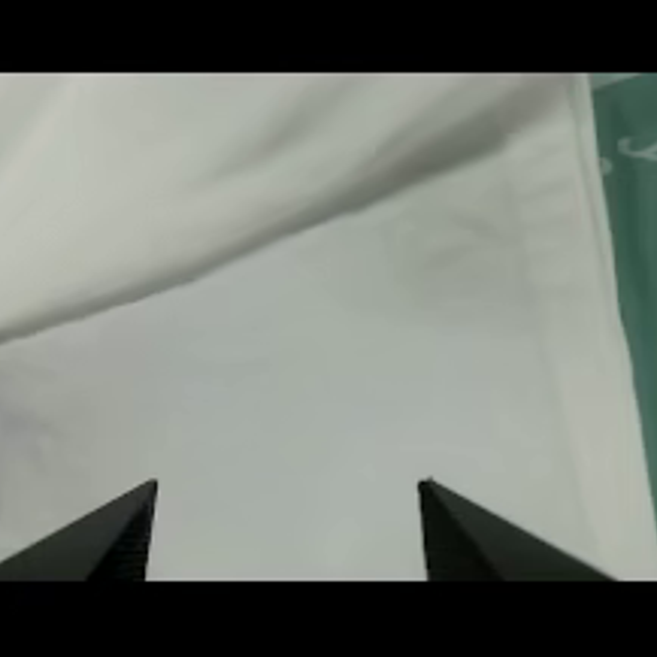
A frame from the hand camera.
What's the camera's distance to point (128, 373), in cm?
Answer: Estimated at 36.3 cm.
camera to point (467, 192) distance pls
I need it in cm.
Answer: About 23.0 cm.
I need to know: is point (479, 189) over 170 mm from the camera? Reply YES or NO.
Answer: YES.
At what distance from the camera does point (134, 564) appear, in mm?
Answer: It's 168 mm away.
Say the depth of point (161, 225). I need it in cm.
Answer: Around 32.2 cm.
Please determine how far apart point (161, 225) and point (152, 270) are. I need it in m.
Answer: Best guess: 0.024 m.
